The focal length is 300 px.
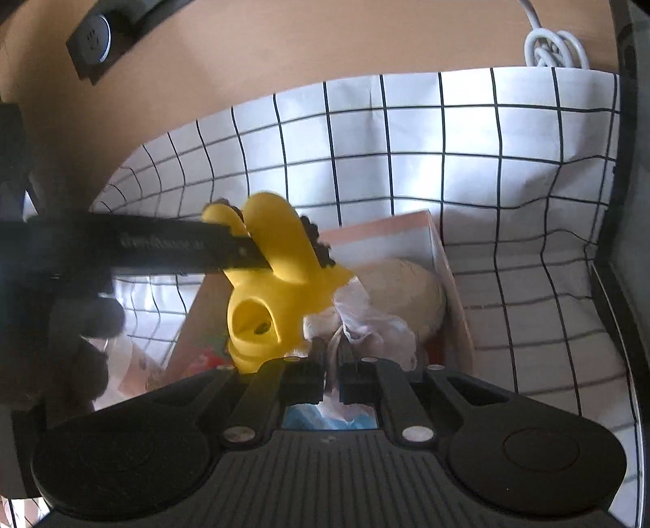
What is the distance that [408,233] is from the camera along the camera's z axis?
0.227 metres

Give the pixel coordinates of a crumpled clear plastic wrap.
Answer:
(366,321)

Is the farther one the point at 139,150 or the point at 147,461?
the point at 139,150

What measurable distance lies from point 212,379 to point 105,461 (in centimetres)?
4.1

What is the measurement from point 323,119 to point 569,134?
194 mm

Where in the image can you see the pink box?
(431, 240)

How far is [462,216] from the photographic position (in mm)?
232

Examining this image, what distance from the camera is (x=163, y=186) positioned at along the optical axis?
316mm

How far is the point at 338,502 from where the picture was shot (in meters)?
0.039

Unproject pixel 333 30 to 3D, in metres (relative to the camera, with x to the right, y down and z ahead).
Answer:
(0.001, -0.189, 0.173)

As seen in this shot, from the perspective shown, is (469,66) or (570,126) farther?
(469,66)

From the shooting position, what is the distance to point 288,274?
170mm

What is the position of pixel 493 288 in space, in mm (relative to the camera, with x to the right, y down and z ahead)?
(138, 9, 232)

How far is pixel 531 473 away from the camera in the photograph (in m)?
0.038

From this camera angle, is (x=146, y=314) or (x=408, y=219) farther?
(x=146, y=314)

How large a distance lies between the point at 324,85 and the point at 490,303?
0.738 feet

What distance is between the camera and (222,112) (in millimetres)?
247

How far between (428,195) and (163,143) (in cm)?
29.0

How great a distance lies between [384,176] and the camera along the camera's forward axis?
0.242m
